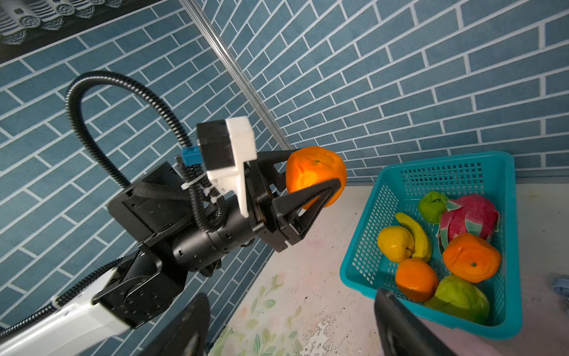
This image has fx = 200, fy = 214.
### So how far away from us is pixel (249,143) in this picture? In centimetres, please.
Around 16.8 centimetres.

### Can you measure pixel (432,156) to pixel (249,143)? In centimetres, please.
approx 59.7 centimetres

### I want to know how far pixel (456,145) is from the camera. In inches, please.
Close to 20.2 inches.

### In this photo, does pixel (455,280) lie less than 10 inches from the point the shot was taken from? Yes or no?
no

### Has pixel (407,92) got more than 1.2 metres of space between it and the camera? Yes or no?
no

